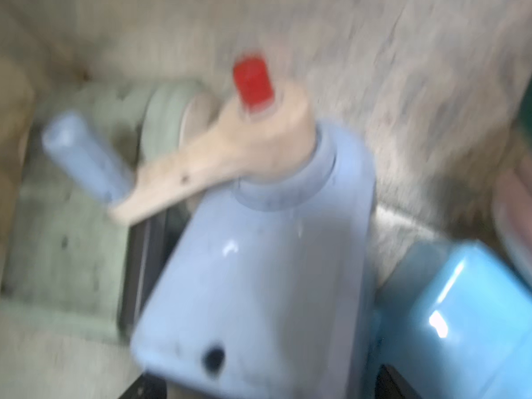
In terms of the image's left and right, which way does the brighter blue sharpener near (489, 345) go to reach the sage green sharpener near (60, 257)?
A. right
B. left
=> B.
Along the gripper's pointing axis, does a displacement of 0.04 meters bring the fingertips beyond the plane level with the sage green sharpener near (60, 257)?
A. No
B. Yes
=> B.
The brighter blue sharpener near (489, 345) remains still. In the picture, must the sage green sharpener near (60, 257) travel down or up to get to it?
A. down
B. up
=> A.
